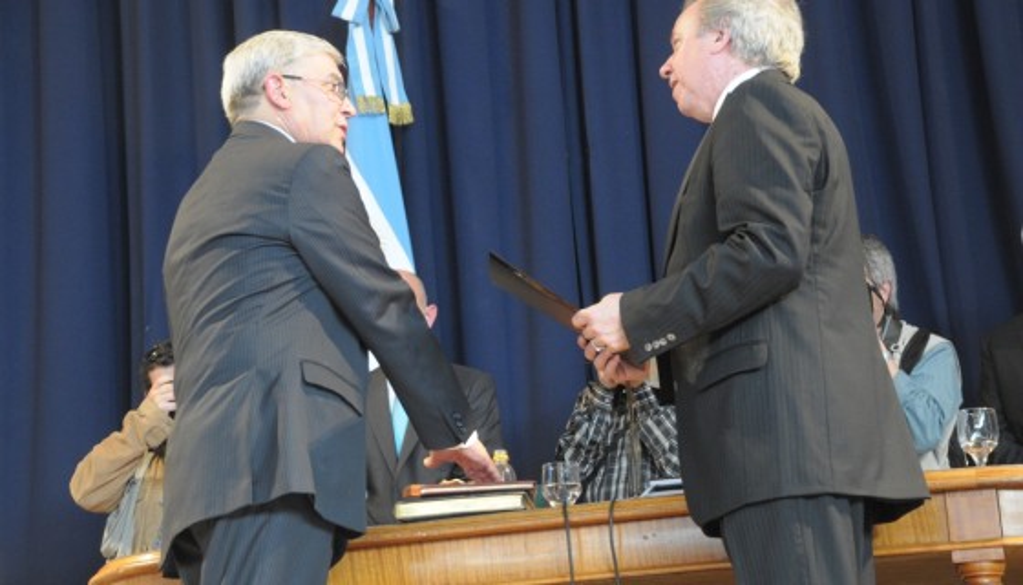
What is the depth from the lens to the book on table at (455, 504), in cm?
320.5
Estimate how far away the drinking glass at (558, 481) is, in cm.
325.2
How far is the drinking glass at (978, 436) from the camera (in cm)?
329.3
